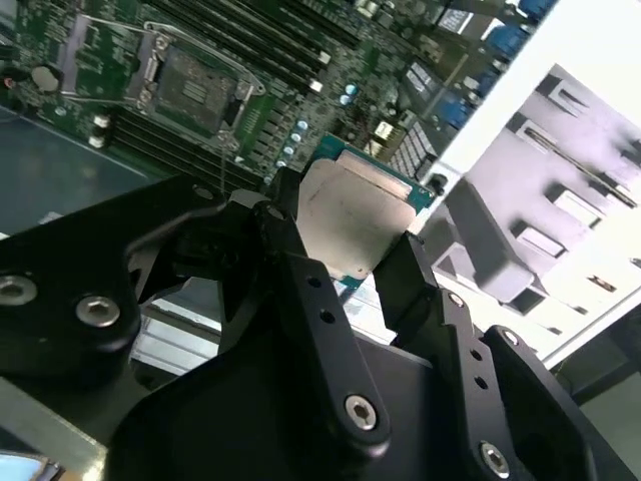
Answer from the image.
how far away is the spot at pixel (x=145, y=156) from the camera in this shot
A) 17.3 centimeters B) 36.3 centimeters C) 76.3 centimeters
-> B
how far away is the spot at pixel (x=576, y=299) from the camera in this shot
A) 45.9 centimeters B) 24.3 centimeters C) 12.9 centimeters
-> A
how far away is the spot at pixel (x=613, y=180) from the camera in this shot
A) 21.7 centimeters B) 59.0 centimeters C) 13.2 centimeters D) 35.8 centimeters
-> D
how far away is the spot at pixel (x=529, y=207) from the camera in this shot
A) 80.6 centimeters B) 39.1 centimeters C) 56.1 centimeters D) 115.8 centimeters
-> B
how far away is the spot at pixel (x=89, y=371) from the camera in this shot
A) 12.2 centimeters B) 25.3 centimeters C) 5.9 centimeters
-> C
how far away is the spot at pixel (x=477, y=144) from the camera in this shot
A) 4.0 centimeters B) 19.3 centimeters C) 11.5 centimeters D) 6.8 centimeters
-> B
